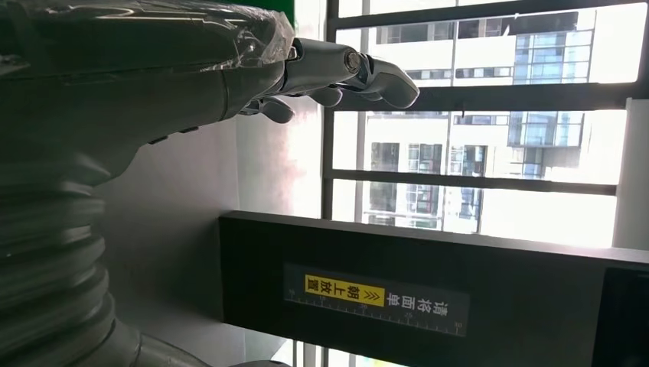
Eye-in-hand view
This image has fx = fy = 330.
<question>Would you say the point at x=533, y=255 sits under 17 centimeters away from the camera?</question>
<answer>no</answer>
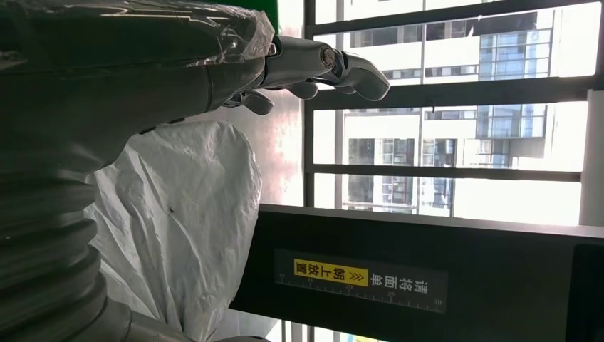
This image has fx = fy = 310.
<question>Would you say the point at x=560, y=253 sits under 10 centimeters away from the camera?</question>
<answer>no</answer>
